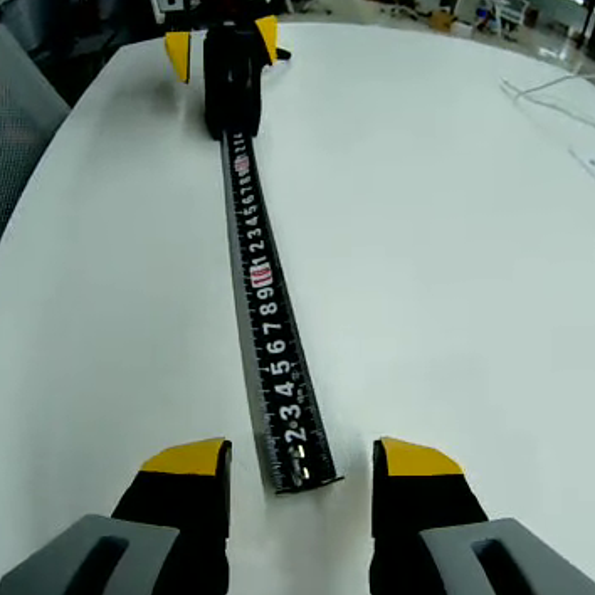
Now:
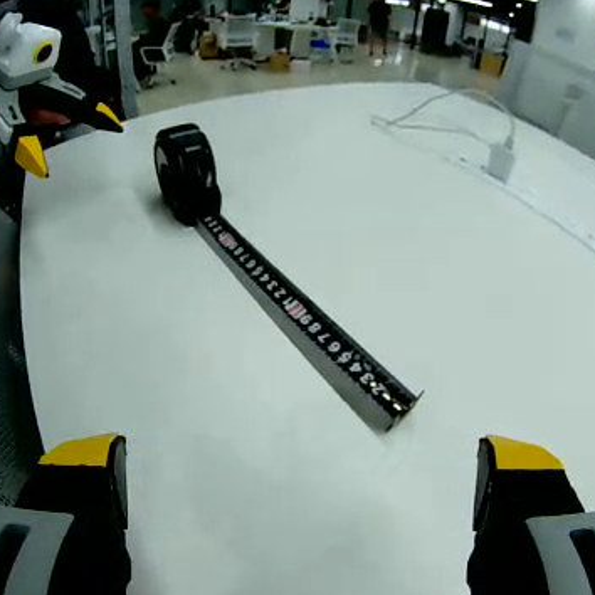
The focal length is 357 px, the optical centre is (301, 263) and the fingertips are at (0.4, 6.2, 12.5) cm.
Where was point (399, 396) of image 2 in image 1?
[316, 461]
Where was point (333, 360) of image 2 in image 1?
[261, 366]
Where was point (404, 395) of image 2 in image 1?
[321, 464]
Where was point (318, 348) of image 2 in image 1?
[254, 341]
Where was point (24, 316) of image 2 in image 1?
[22, 200]
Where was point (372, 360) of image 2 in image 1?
[310, 390]
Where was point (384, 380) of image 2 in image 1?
[309, 427]
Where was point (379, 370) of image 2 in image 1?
[310, 409]
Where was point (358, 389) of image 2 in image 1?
[267, 424]
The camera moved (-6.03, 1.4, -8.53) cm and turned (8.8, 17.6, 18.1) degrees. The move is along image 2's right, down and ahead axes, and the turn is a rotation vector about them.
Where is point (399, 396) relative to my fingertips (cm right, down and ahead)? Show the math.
Match in image 1: (316, 461)
Lens distortion: large, but it has little effect on this depth
Corrected for the turn = (316, 461) rotated by (-8.8, -17.6, -18.1) degrees = (280, 543)
Shift in y = 543 - 396 = 147 px
Pixels from centre = 543 - 263 = 280 px
Depth = (focal length · move down - pixels from centre · move ahead) / shift = (357 · 1.4 - 280 · (-8.53)) / 147 = (499.8 - (-2388.4)) / 147 = 2888.2 / 147 = 19.6 cm
Right of the camera ≈ 5.9 cm
Down from the camera ≈ 8.0 cm
Offset = (right, down, depth) - fingertips = (5.9, 8.0, 19.6) - (0.4, 6.2, 12.5) = (5.5, 1.8, 7.1) cm
Is that point where the fingertips would close? no
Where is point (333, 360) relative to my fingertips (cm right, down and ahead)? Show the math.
Match in image 1: (261, 366)
Lens distortion: small
Corrected for the turn = (261, 366) rotated by (-8.8, -17.6, -18.1) degrees = (187, 466)
Shift in x = 187 - 333 = -146 px
Pixels from centre = 187 - 301 = -114 px
Depth = (focal length · move right - pixels from centre · move ahead) / shift = (357 · (-6.03) - (-114) · (-8.53)) / (-146) = (-2152.71 - 972.42) / (-146) = -3125.13 / (-146) = 21.4 cm
Right of the camera ≈ 2.0 cm
Down from the camera ≈ 6.0 cm
Offset = (right, down, depth) - fingertips = (2.0, 6.0, 21.4) - (0.4, 6.2, 12.5) = (1.6, -0.2, 8.9) cm
Is that point where the fingertips would close? no
